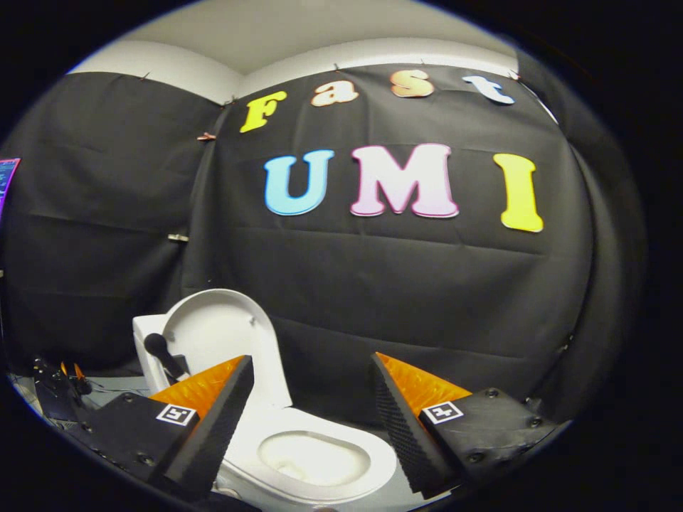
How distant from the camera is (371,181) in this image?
2.517 ft

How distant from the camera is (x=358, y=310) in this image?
71.8 centimetres

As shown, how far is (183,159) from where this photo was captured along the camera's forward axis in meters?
1.00

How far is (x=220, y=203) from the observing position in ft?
3.52

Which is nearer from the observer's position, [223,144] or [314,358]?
[314,358]

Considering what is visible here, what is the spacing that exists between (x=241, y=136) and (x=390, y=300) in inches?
50.38

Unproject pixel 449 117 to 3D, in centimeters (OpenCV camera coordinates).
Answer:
(43.5, -60.6, 66.7)

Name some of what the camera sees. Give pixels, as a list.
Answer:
- white toilet (314, 455)
- dark knob-like handle (159, 348)

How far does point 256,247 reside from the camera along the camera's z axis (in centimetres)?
92.5

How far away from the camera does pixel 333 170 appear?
0.83m

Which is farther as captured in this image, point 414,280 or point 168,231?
point 168,231

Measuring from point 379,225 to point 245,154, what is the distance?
2.867ft

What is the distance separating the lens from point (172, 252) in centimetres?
100.9

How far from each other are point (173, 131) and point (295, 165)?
85.4cm

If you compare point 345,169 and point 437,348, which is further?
point 345,169

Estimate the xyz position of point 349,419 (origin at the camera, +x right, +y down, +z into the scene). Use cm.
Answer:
(5.4, 69.3, 66.5)

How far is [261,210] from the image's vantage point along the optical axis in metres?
0.95

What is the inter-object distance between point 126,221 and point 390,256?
1.16m
